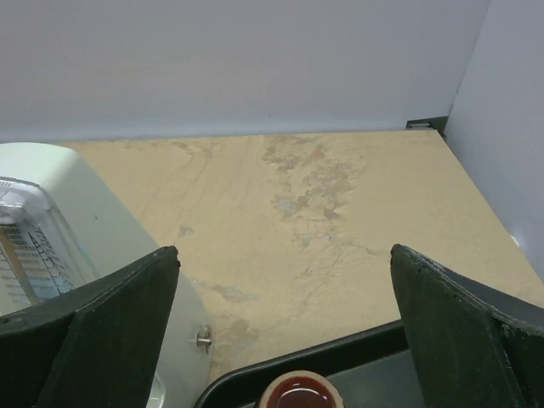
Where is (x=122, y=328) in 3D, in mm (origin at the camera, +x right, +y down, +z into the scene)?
(-37, 31, 93)

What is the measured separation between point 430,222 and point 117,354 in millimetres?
364

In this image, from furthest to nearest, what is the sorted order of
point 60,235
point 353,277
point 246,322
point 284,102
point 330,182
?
point 284,102, point 330,182, point 353,277, point 246,322, point 60,235

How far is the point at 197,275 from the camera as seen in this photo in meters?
0.342

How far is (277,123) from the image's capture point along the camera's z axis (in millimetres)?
544

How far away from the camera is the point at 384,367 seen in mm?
273

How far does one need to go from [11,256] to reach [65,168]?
0.038 metres

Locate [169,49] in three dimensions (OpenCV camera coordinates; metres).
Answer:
(-0.128, -0.193, 0.467)

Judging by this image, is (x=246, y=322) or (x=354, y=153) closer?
(x=246, y=322)

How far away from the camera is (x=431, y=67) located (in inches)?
19.34

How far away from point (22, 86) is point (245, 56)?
295mm

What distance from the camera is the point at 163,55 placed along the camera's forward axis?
471mm

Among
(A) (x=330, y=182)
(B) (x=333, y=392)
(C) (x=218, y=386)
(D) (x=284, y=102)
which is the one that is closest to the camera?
(B) (x=333, y=392)

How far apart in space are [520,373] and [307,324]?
25.1cm

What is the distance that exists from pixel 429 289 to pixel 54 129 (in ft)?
1.890

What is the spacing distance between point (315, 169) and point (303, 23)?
17.9cm

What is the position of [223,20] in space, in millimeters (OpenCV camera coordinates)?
(-57, -220, 446)

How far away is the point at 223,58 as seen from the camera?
47.6 centimetres

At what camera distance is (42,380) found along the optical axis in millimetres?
65

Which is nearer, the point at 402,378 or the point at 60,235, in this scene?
the point at 60,235

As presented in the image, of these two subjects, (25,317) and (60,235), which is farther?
(60,235)

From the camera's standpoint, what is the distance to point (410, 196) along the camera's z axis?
0.419 metres

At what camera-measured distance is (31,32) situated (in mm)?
448
